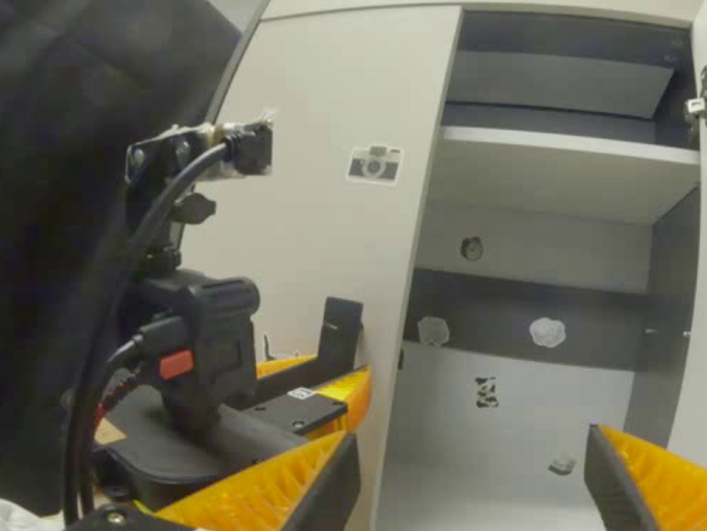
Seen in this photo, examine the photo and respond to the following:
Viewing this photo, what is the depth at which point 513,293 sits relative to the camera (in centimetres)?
65.0

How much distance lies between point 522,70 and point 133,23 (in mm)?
885

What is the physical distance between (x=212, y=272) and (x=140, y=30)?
822 millimetres

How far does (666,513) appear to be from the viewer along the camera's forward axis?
72mm

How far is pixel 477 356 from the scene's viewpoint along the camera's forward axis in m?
0.67

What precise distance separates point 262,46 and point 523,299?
0.55 meters

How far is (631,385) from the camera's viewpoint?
554mm

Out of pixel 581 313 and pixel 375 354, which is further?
pixel 581 313

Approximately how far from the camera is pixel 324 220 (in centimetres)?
41.2

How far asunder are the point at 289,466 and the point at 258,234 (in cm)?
33.6

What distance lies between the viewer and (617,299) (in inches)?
22.77

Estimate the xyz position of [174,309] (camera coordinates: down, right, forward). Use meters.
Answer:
(0.023, -0.085, 0.199)

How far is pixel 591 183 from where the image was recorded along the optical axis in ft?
1.35

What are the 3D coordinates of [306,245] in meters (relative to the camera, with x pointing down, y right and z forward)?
(-0.020, -0.044, 0.416)

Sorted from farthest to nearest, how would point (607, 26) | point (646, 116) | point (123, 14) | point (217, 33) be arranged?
point (217, 33)
point (123, 14)
point (646, 116)
point (607, 26)

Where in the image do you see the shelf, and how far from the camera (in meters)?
(552, 164), 0.381 meters

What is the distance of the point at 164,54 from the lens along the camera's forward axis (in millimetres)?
932

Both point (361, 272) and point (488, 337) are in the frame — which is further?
point (488, 337)
